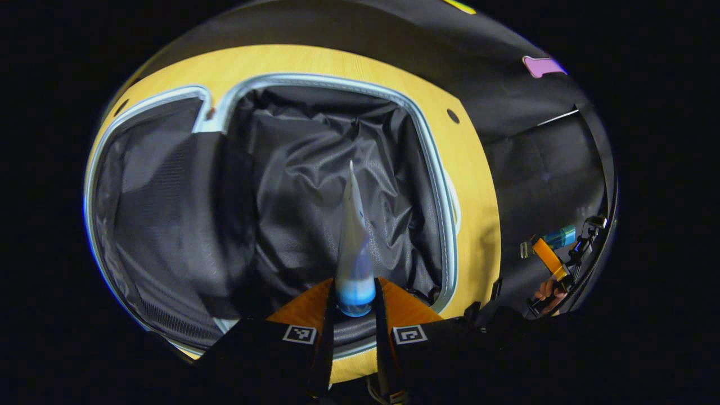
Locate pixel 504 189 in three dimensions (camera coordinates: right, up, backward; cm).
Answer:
(73.4, 8.7, -68.0)

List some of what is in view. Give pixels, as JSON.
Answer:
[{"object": "white-and-blue squeeze tube", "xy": [352, 247]}, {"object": "open pale-blue hard-shell suitcase", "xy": [436, 169]}]

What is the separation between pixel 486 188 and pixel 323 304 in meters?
0.490

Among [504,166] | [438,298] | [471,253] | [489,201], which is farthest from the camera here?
[504,166]

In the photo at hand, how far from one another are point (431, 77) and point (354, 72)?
25.5cm

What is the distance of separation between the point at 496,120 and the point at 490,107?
0.244ft

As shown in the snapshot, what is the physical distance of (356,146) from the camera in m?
0.220

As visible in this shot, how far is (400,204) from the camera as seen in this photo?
22.4 centimetres

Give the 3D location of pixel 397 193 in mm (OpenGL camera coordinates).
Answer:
(50, 16, -227)

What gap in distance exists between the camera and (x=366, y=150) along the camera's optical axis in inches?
8.83

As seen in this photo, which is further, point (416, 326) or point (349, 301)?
point (349, 301)

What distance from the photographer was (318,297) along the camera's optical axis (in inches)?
3.96

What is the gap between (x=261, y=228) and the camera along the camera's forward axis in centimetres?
16.0

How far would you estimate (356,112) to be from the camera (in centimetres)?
21.1

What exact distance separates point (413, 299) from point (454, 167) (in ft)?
1.101

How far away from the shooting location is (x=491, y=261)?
1.119 feet

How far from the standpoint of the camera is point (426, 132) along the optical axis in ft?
0.584

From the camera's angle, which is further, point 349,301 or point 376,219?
point 376,219
